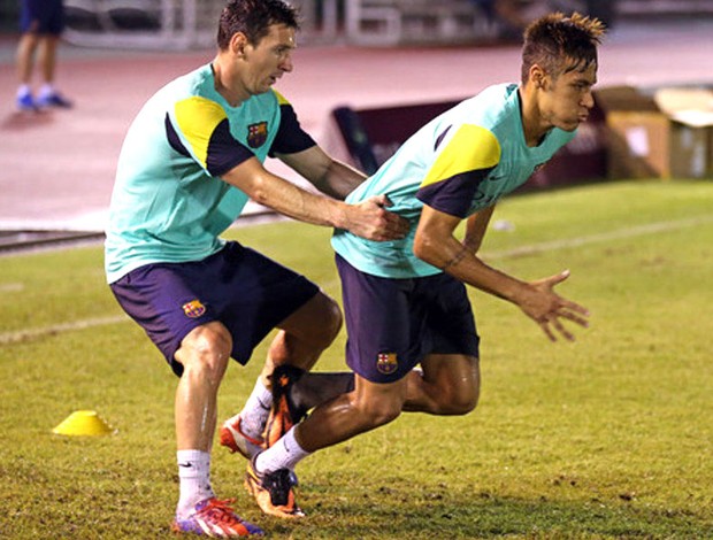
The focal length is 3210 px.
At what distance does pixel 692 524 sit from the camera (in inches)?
472

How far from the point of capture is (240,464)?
14.0 meters

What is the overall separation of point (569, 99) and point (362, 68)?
49.2 m

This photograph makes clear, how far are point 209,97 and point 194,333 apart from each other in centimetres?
89

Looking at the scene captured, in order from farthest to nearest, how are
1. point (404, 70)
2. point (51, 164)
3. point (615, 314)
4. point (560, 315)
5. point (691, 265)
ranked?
point (404, 70) > point (51, 164) > point (691, 265) > point (615, 314) > point (560, 315)

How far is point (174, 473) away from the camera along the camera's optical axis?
1342 centimetres

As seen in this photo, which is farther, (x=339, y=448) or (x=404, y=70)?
(x=404, y=70)

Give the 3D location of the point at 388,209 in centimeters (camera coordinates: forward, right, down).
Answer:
(1164, 11, -22)

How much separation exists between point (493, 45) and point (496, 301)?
5192 cm

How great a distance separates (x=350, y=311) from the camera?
1202cm

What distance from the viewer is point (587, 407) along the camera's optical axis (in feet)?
52.5

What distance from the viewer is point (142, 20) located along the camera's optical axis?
6950 centimetres

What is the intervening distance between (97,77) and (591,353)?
35.9 meters

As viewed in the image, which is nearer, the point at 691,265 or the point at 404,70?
the point at 691,265

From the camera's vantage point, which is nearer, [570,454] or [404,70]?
[570,454]

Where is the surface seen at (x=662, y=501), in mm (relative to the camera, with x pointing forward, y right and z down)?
(12687, 1210, 915)

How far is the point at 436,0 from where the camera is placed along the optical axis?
75.7 m

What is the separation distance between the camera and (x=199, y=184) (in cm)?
1218

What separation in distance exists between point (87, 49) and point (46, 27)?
76.5ft

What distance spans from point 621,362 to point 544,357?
488mm

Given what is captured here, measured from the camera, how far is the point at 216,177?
38.9ft

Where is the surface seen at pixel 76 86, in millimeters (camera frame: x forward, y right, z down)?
(50781, -4425, -2899)

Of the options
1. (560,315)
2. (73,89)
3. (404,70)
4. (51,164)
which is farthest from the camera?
(404,70)
